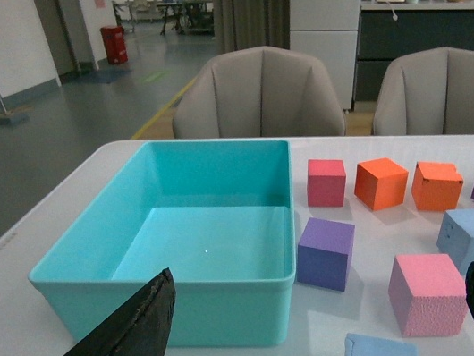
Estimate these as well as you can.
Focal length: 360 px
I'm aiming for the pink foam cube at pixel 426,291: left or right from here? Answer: right
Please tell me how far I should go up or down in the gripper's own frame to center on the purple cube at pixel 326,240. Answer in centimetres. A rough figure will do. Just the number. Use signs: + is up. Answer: -19
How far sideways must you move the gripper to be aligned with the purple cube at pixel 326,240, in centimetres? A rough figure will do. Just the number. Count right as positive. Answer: 5
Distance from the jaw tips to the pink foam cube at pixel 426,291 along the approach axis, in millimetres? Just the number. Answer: 172
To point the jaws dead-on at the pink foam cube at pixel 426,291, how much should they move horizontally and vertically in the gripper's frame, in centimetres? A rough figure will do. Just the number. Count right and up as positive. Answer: (13, -19)
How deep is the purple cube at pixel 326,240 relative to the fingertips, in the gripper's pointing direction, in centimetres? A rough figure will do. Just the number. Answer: 25
